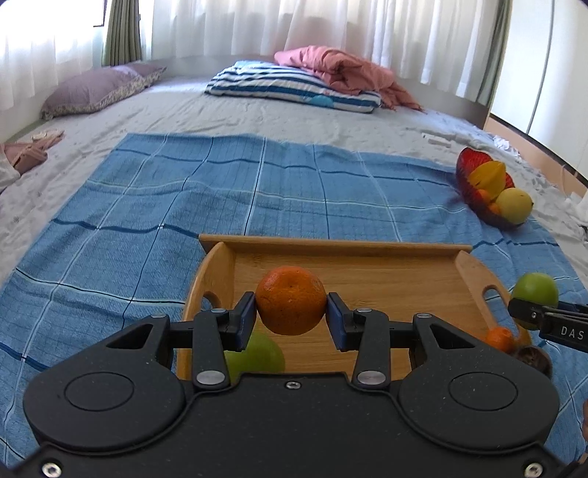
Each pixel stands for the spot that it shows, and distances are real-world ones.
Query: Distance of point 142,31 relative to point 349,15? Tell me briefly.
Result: The Euclidean distance from point 349,15 to point 142,31 measures 119.1 cm.
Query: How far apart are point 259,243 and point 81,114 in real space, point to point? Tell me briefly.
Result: The distance of point 259,243 from point 81,114 is about 103.6 cm.
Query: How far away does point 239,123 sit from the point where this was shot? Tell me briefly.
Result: Point 239,123 has a depth from the camera of 70.7 cm.
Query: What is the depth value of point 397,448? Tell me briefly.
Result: Point 397,448 appears at a camera distance of 3.7 cm.
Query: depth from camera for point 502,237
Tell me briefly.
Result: The z-distance from the camera to point 502,237 is 41.3 cm.
